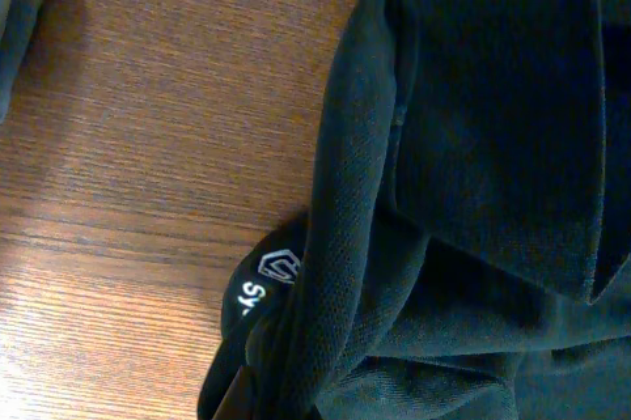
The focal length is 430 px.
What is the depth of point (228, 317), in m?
0.179
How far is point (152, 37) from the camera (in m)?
0.169
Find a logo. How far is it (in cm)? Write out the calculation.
Pixel: (280, 262)
Edge pixels: (274, 279), (284, 249)
Size in pixels = sqrt((284 - 274)^2 + (279 - 249)^2) = 32 px
Physical size: about 1.3 cm
Distance = focal length * physical size / size in pixels = 430 * 1.3 / 32 = 17.5 cm
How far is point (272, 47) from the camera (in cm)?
17.5
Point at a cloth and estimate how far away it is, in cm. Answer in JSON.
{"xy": [473, 331], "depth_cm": 17.4}
